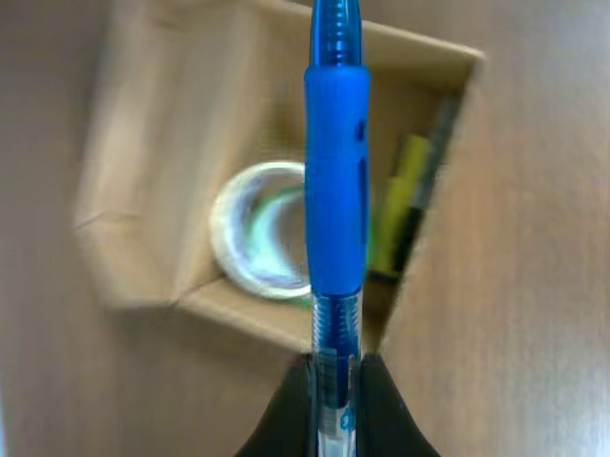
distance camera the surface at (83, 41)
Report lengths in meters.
about 0.395 m
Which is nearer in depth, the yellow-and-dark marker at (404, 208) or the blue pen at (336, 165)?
the blue pen
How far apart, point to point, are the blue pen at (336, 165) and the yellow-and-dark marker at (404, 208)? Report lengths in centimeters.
about 26.2 cm
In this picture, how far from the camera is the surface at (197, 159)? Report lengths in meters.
about 0.377 m
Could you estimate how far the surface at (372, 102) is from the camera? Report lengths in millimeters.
about 327 mm
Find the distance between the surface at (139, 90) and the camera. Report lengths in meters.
about 0.385 m
